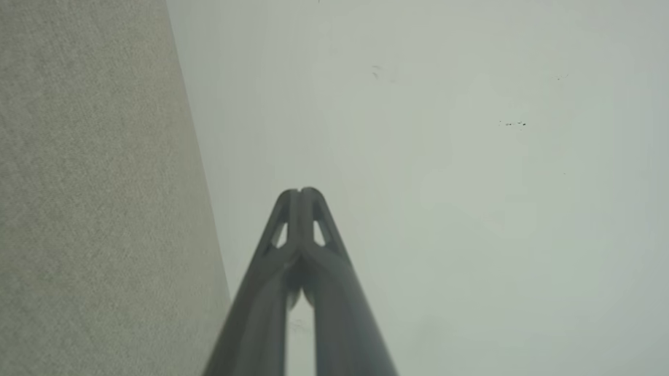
[request] Judging by depth only, is the point at (14, 261) nearer to the viewer than the point at (119, 224)?
A) Yes
B) No
[reply] A)
[request] the depth at the point at (396, 43)?
A) 97 centimeters
B) 55 centimeters
[reply] B)
[request] whether the point at (382, 171) is farther from the viewer than the point at (391, 32)
A) No
B) Yes
[reply] B)
[request] Now determine: the point at (27, 159) or the point at (500, 255), which is farther from the camera?
A) the point at (500, 255)
B) the point at (27, 159)
[reply] A)
[request] How far is it from the point at (396, 43) over to the point at (14, 261)?
A) 53 centimeters
B) 101 centimeters
[reply] A)
